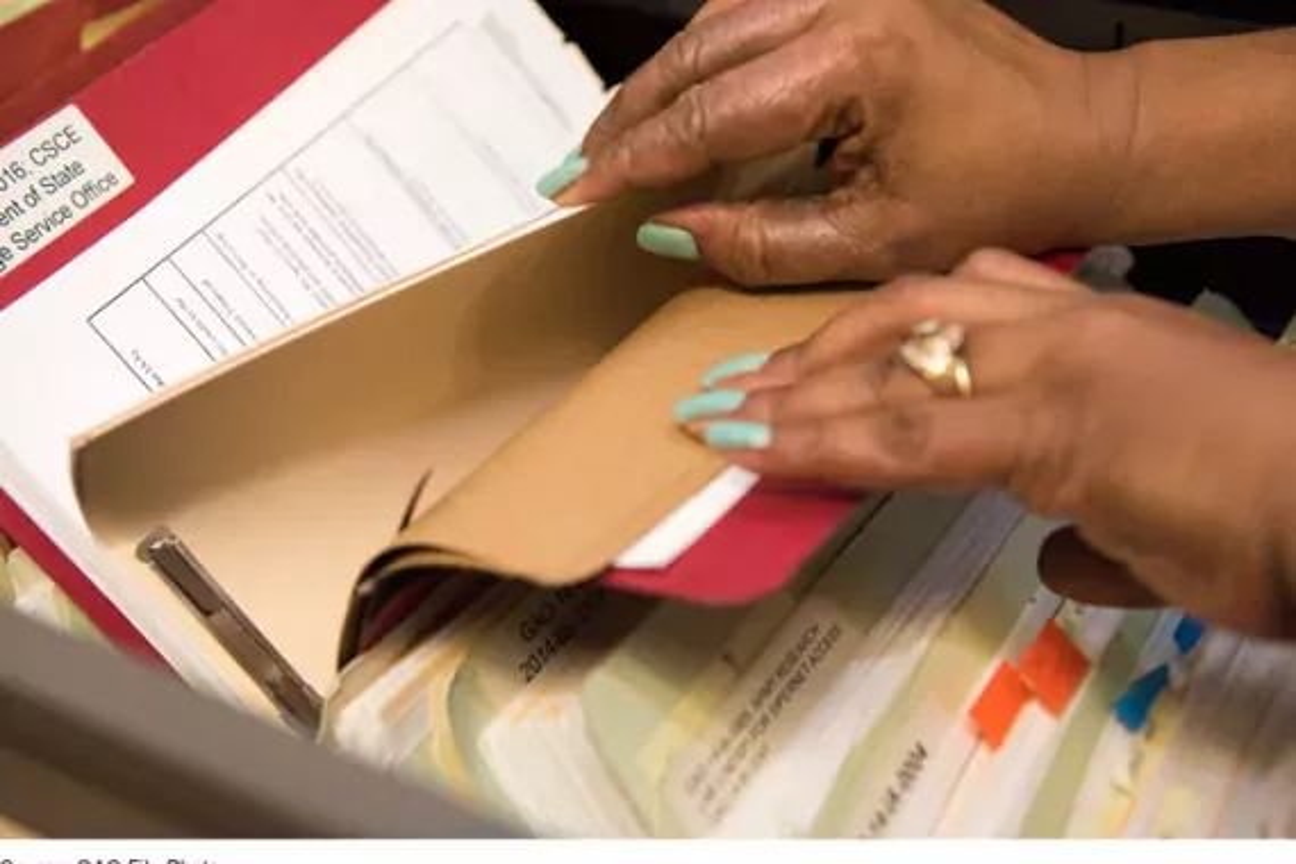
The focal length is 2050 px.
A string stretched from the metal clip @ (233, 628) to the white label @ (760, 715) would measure 147 millimeters.
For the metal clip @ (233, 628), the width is 10 millimeters.
